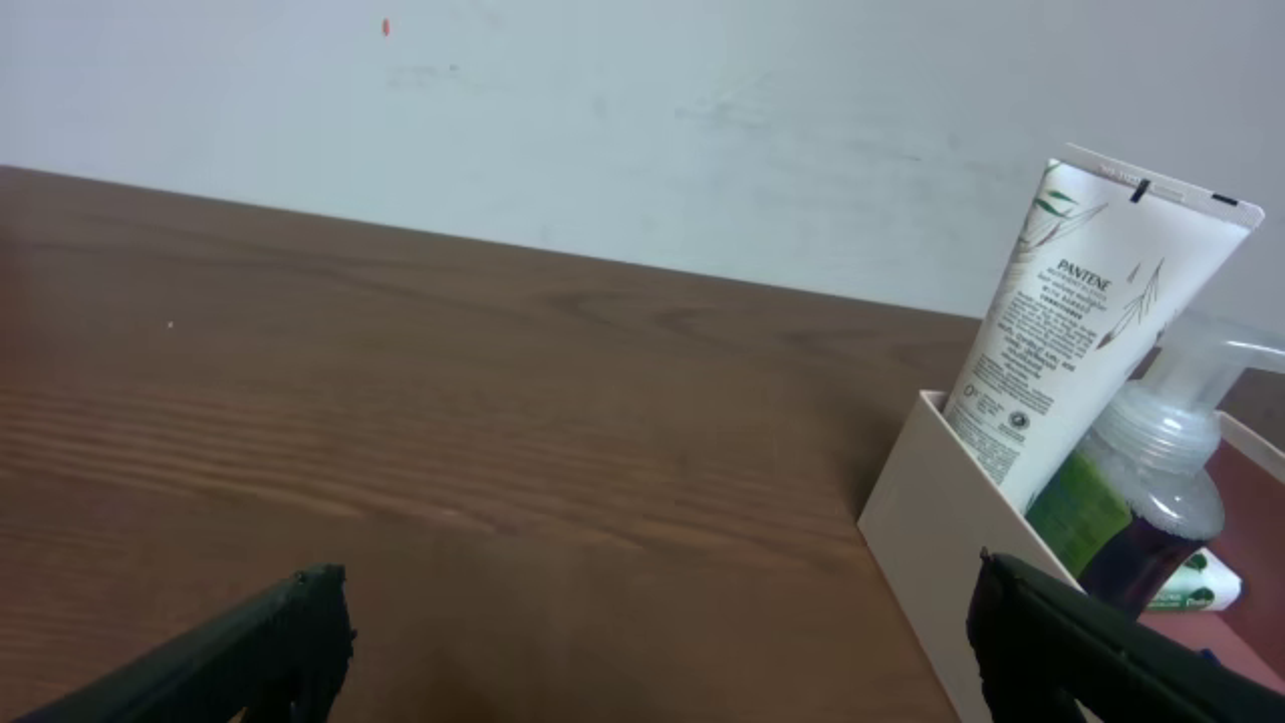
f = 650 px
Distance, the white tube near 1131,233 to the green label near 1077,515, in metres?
Approximately 0.120 metres.
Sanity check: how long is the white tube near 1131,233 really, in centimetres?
Around 12.3 centimetres, longest side.
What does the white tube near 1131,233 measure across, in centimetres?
I'd say 6.2 centimetres.
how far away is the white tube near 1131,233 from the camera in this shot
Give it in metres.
Approximately 0.237 metres.
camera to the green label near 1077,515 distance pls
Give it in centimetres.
Approximately 27.7 centimetres.
